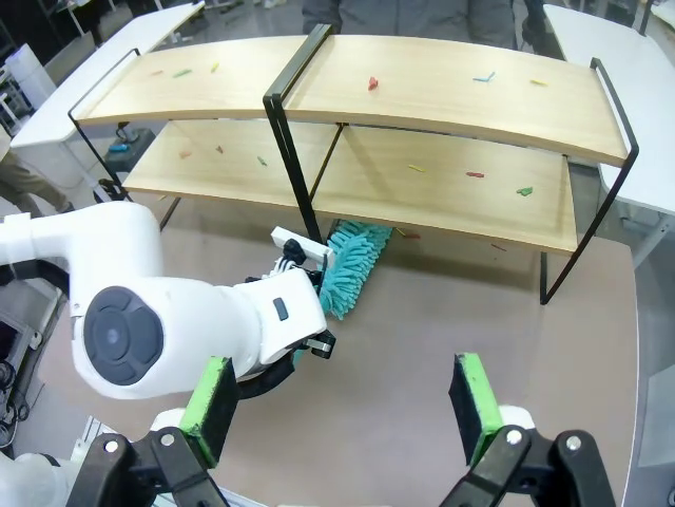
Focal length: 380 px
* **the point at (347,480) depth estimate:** 50 centimeters
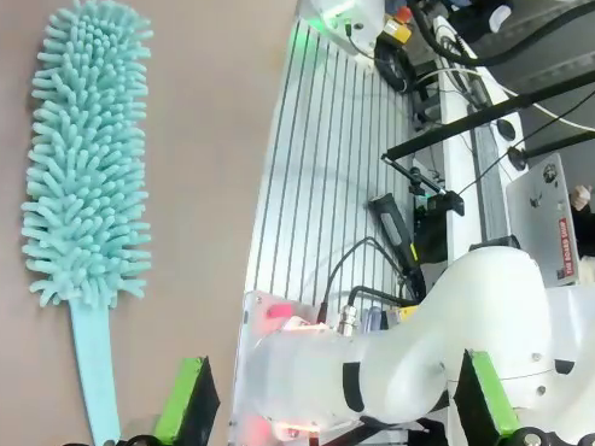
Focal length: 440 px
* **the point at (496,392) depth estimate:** 11 centimeters
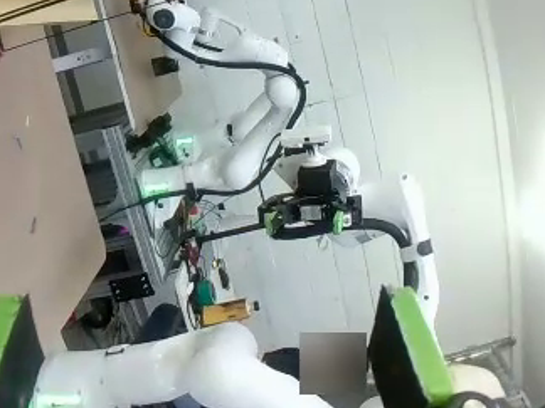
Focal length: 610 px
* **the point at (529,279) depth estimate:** 386 centimeters
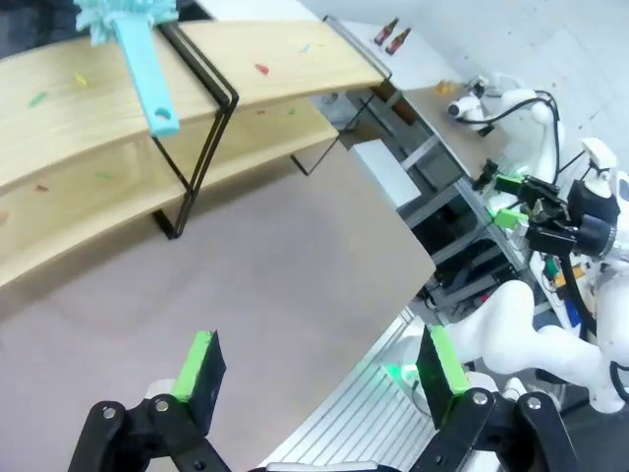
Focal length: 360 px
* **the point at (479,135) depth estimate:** 217 centimeters
